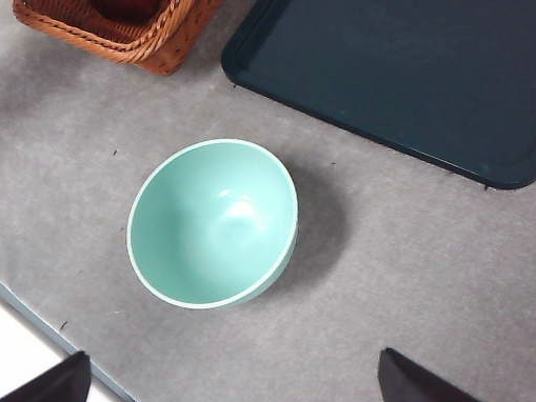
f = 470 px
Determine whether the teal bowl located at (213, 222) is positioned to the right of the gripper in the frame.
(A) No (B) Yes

(A)

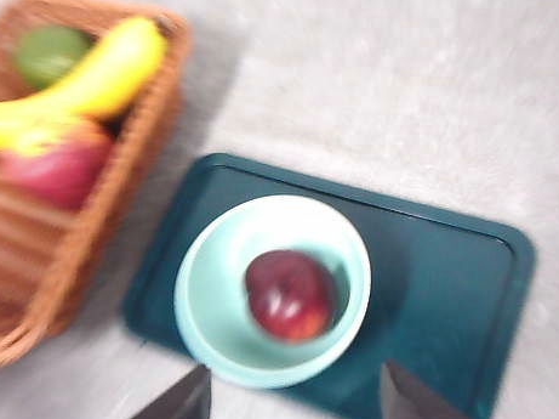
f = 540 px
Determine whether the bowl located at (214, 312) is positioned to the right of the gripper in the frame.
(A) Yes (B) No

(B)

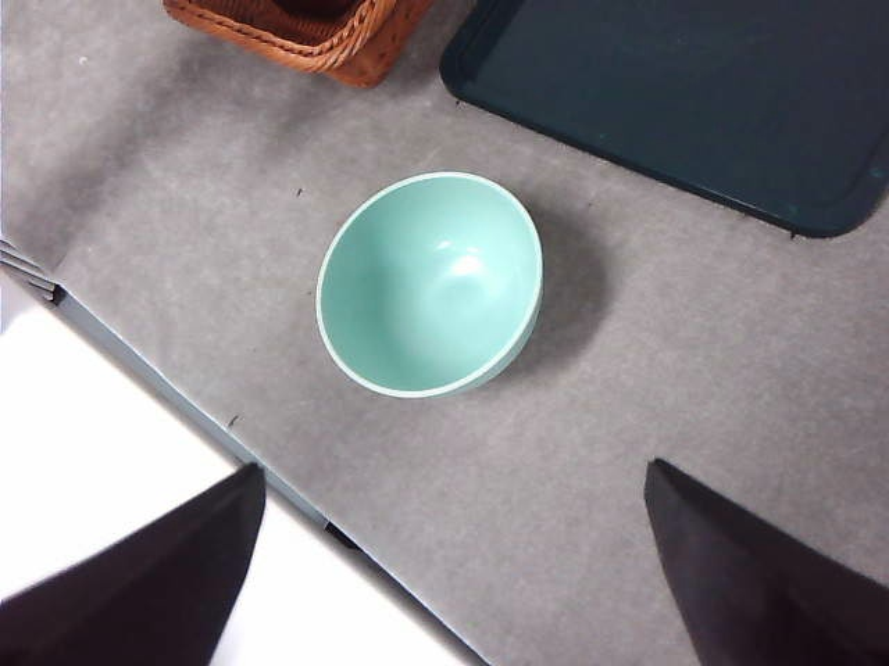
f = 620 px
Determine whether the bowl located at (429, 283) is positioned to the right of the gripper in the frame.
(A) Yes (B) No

(B)

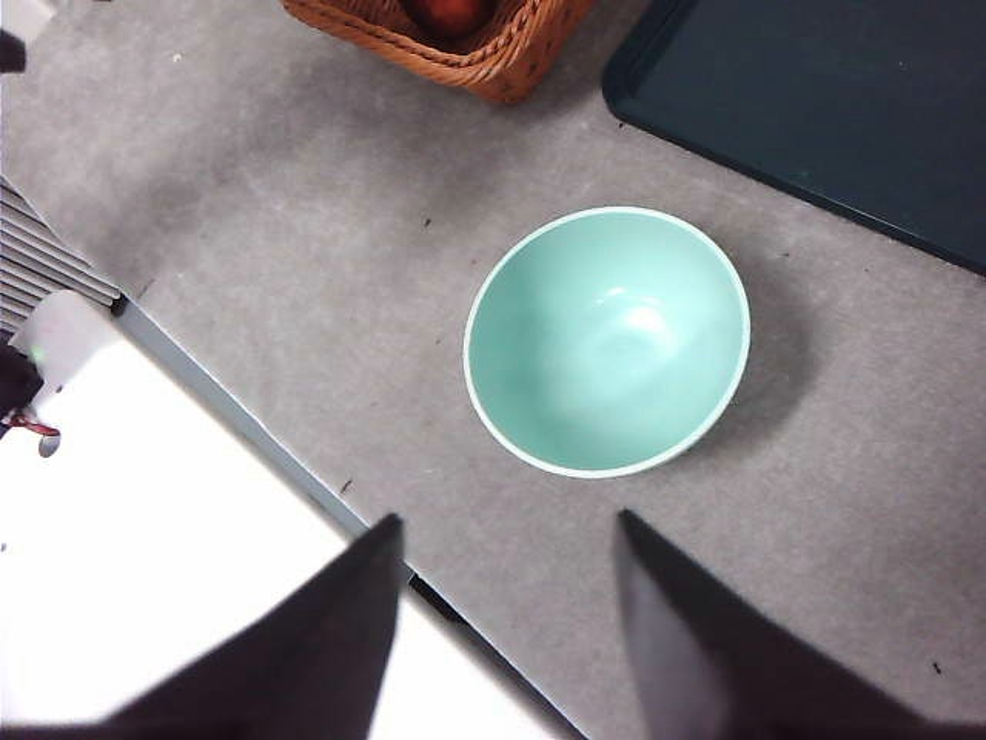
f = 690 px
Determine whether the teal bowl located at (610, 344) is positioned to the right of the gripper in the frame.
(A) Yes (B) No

(A)

